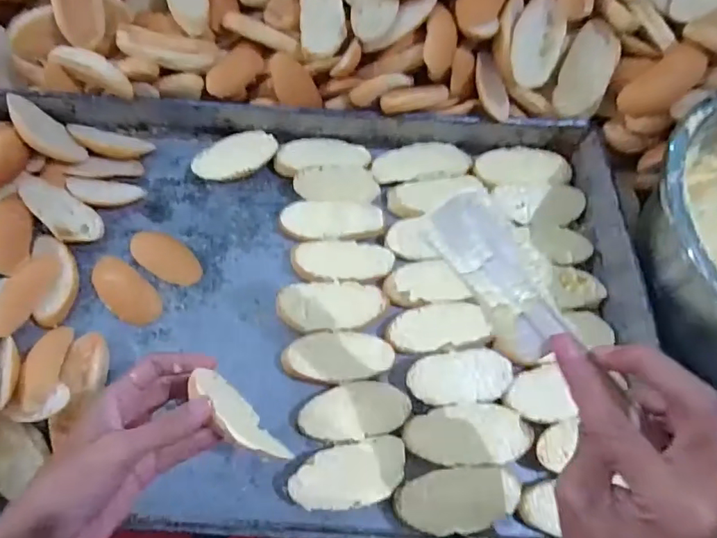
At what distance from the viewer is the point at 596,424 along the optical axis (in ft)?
0.88

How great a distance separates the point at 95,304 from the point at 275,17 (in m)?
0.32

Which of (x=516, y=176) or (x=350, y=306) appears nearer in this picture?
(x=350, y=306)

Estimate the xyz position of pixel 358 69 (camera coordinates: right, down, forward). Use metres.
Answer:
(-0.002, -0.192, 0.497)

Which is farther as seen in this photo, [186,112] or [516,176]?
[516,176]

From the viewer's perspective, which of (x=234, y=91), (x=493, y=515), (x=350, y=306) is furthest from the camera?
(x=234, y=91)

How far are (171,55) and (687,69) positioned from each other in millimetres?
464

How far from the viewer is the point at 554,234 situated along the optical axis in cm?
50.0

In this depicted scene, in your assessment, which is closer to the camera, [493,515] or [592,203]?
[493,515]

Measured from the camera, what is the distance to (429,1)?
491 mm

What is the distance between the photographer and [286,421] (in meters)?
0.41

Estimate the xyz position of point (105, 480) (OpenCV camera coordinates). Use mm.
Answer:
(-143, 120, 273)

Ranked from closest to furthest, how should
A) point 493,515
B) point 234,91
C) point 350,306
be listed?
point 493,515
point 350,306
point 234,91

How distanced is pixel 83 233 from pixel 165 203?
0.08 meters

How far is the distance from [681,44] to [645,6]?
0.05 metres

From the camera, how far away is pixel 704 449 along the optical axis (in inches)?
9.93

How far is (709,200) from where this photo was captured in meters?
0.47

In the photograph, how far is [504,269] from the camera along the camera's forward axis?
0.28m

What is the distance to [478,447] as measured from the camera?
0.41 m

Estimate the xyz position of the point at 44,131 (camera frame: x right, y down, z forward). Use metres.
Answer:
(-0.288, -0.126, 0.433)

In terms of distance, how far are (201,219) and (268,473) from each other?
237mm

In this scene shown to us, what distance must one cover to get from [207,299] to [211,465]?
0.459 ft

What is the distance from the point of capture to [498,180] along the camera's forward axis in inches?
20.37
